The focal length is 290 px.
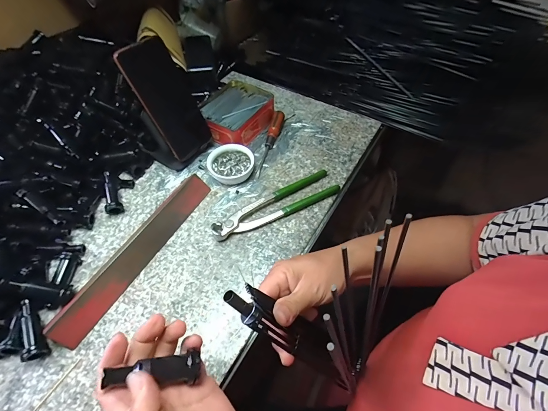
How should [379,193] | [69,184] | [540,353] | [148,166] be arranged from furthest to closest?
[379,193] → [148,166] → [69,184] → [540,353]

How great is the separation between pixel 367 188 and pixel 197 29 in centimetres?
66.9

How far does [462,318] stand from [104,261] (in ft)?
1.375

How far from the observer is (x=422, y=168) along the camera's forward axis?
1271 millimetres

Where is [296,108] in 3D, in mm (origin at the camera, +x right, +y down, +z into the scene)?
(45, -197, 590)

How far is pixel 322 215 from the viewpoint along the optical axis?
43.4 centimetres

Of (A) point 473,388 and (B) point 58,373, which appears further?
(B) point 58,373

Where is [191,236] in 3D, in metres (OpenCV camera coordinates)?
(-0.118, 0.044, 0.415)

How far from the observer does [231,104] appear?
0.533 meters

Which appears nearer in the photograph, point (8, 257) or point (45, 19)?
point (8, 257)

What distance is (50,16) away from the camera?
1.731ft

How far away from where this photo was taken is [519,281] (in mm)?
229

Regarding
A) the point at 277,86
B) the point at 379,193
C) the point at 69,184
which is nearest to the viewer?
the point at 69,184

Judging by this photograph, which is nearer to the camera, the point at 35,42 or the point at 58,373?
the point at 58,373

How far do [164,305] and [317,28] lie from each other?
0.660 m

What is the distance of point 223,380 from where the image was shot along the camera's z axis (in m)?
0.309

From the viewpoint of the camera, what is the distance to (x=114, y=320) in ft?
1.147

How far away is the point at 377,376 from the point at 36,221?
501mm

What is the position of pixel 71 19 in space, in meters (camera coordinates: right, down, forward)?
(-0.386, -0.353, 0.557)

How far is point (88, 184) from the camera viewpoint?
45.6 cm

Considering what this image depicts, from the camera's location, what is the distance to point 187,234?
1.367ft

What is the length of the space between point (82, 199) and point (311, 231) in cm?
33.0

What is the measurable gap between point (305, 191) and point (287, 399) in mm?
331
